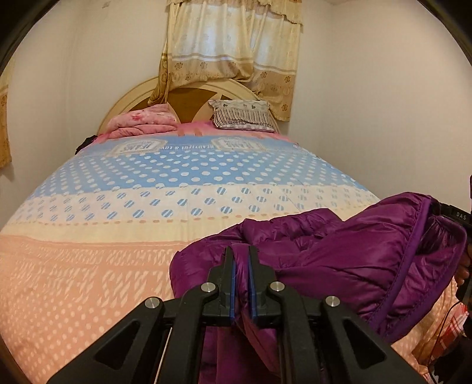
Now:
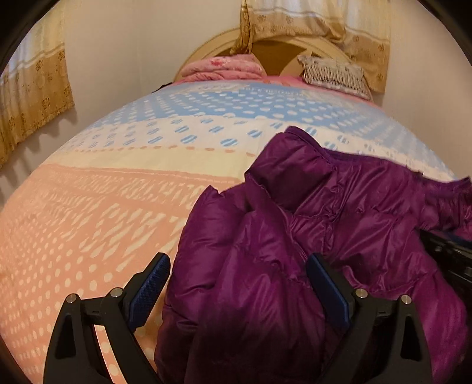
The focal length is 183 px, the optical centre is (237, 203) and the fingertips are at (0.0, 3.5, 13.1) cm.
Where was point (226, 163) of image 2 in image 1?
[171, 230]
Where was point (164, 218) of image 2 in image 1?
[148, 273]
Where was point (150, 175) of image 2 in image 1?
[124, 247]
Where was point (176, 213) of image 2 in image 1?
[154, 269]
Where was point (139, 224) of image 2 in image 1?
[134, 280]
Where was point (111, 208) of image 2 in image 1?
[108, 274]
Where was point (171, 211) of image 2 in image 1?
[151, 269]
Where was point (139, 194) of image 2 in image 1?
[124, 261]
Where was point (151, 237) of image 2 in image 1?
[146, 285]
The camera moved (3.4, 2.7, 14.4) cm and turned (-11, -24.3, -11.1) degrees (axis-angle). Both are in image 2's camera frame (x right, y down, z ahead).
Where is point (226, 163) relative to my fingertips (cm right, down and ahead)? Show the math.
Match in image 1: (171, 230)
Lens distortion: too large to triangulate
Depth by eye ~ 24.0 cm
Right of the camera = (x - centre x) * depth / focal length = (226 - 237) * 24.0 / 183 = -1.4 cm
Down from the camera = (y - centre y) * depth / focal length = (163 - 203) * 24.0 / 183 = -5.2 cm
From the fingertips = (right, down, depth) - fingertips = (-1.4, -5.2, 24.0) - (0.0, 3.5, 13.1) = (-1.4, -8.7, 10.9) cm
Would the fingertips close on that exact spot? no
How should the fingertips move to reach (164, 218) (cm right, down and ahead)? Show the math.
Match in image 1: (148, 273)
Lens distortion: too large to triangulate
Depth by eye ~ 16.9 cm
Right of the camera ~ -7.2 cm
Down from the camera ~ 1.5 cm
From the fingertips = (right, down, depth) - fingertips = (-7.2, 1.5, 16.9) - (0.0, 3.5, 13.1) = (-7.2, -2.0, 3.8) cm
Would the fingertips close on that exact spot? no
